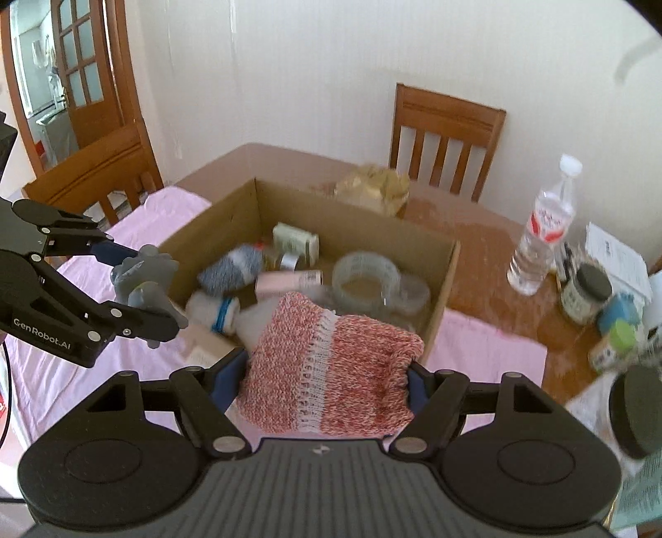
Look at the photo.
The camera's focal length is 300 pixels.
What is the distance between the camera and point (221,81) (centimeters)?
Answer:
Its depth is about 122.3 centimeters.
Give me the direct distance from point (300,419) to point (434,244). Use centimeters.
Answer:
My estimate is 27.6 centimeters.
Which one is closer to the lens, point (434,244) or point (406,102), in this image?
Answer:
Closer: point (434,244)
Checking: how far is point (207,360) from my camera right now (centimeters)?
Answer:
Roughly 28.8 centimeters.
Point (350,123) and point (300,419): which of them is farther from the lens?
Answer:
Point (350,123) lies farther out.
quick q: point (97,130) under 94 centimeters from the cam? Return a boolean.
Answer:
false
